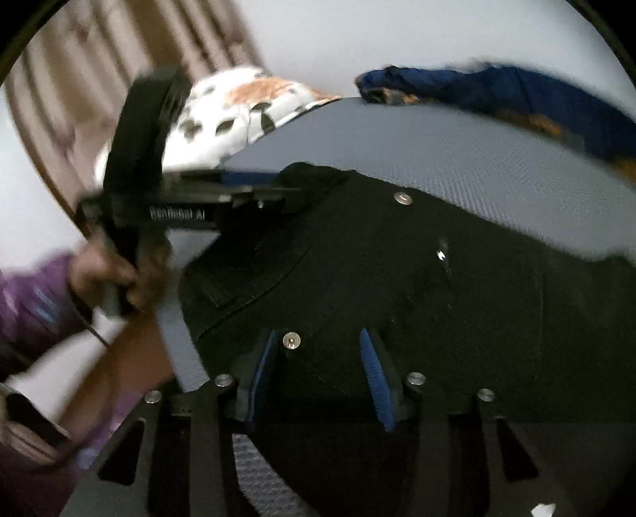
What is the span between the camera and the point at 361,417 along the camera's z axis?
0.10 meters

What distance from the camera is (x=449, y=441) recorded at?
45mm

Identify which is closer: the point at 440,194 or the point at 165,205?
the point at 165,205

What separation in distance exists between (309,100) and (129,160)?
56.4cm

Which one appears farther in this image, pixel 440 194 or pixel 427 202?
pixel 440 194

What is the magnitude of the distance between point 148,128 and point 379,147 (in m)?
0.28

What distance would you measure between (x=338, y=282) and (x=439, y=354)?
71mm

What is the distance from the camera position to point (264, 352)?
0.10 m

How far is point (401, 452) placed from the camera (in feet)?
0.28

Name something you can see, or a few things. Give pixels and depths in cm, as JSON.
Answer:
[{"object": "pants", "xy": [398, 271], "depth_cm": 13.7}]

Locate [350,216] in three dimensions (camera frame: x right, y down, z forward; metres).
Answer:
(0.024, -0.038, 0.168)

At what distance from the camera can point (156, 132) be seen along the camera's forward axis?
0.371 ft

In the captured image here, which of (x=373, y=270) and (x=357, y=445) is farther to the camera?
(x=373, y=270)

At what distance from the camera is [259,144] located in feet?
1.57

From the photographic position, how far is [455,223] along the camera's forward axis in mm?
143

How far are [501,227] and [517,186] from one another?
0.10 meters

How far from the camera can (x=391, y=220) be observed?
156 mm

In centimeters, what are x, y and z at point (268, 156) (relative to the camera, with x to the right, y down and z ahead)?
(-8.7, -20.5, 40.3)
